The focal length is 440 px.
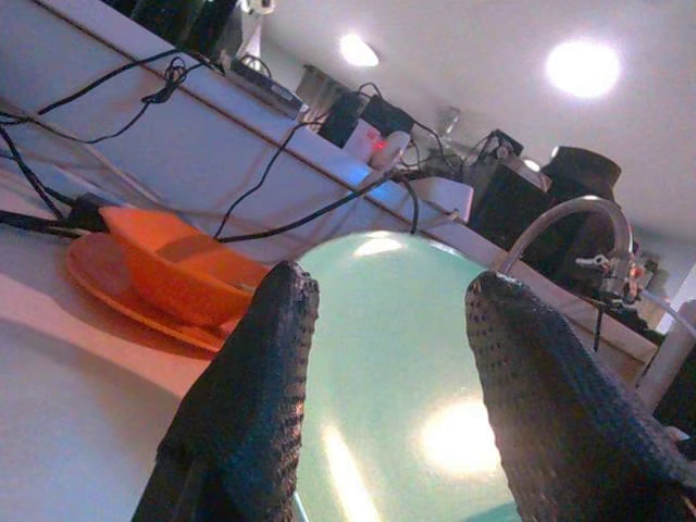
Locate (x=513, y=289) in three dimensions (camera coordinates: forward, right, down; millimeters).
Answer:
(90, 34, 5)

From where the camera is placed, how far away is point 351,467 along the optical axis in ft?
0.525

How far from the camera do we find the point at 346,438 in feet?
0.548

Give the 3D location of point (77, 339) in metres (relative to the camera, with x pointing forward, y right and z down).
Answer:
(0.281, -0.174, 0.047)

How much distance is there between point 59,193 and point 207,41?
0.877 ft

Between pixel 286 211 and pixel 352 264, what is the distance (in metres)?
0.399

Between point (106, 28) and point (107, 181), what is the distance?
0.579 feet

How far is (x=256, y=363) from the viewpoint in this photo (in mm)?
66

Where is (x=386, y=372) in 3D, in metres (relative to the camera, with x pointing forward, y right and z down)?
(0.194, 0.017, 0.047)

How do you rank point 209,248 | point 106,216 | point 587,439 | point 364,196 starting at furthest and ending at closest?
point 364,196
point 209,248
point 106,216
point 587,439

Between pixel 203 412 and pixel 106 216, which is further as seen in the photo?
pixel 106 216

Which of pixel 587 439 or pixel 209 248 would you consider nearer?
pixel 587 439

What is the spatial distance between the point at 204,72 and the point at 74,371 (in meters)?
0.414

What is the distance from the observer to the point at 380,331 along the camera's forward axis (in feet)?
0.675

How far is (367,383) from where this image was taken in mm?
186

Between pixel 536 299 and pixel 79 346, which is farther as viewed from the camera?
pixel 79 346

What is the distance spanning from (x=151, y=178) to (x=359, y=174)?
27.2 cm

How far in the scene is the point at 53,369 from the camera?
242mm

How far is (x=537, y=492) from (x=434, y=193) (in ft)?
1.895

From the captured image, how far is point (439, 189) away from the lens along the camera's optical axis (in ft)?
2.033

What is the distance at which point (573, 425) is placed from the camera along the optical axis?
6.1cm

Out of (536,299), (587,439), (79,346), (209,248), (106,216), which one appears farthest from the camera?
(209,248)

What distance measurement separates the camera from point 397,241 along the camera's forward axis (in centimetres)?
23.7
